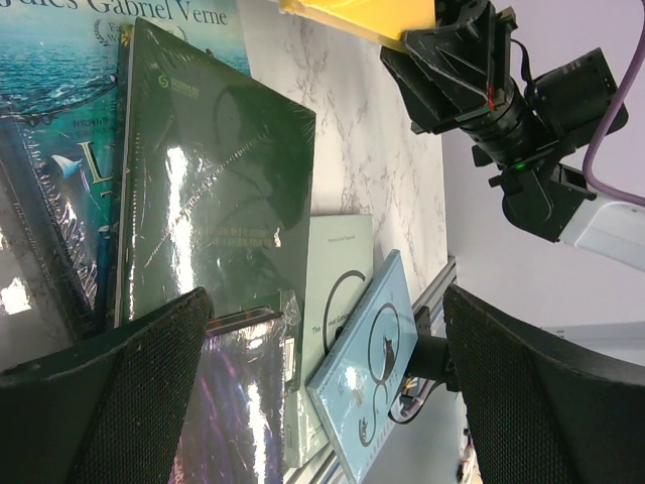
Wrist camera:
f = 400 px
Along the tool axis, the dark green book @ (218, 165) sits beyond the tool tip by 95 millimeters.
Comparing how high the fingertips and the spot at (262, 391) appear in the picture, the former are higher.
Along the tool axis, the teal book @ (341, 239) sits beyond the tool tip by 170 millimeters.
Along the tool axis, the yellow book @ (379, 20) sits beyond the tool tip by 186 millimeters.
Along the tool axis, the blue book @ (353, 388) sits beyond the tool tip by 58 millimeters.
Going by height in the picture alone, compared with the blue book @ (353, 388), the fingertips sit higher.
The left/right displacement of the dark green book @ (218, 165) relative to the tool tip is 60 millimeters to the left.
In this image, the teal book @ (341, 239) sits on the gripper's right.
